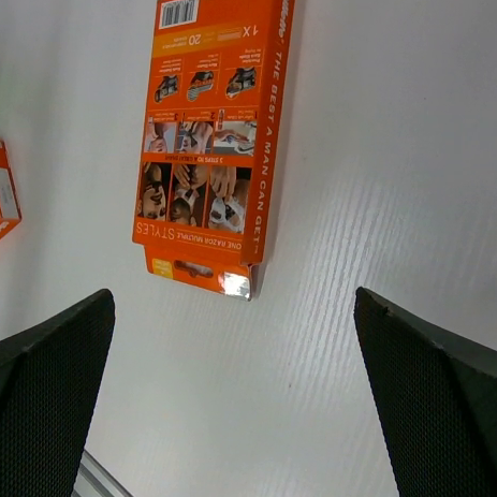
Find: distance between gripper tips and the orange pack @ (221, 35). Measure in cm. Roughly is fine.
18 cm.

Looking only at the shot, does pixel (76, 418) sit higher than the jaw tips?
No.

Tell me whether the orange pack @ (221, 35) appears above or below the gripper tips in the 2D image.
Above.

